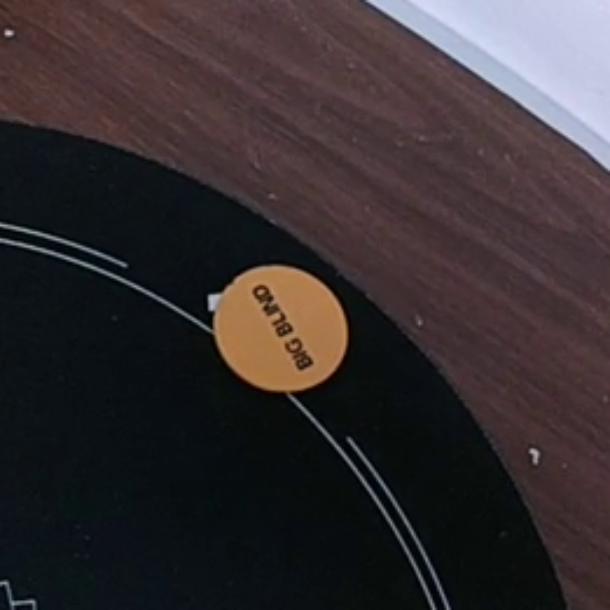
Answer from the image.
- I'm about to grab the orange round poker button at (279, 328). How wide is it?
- 4.8 centimeters
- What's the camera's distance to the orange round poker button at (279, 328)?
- 28.0 centimeters
